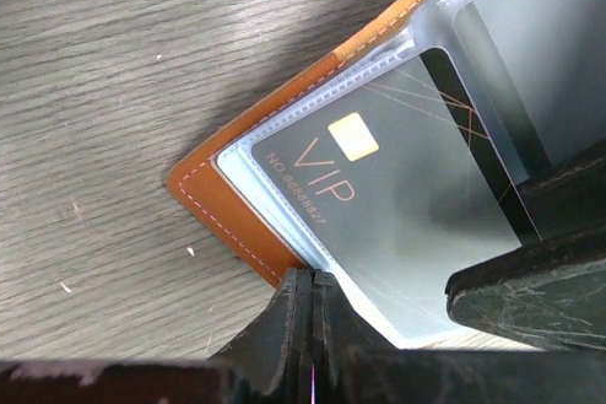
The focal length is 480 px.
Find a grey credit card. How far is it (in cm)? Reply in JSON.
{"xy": [391, 174], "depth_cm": 12.9}
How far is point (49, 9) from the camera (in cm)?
10.9
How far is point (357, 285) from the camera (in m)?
0.152
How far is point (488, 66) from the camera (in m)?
0.124
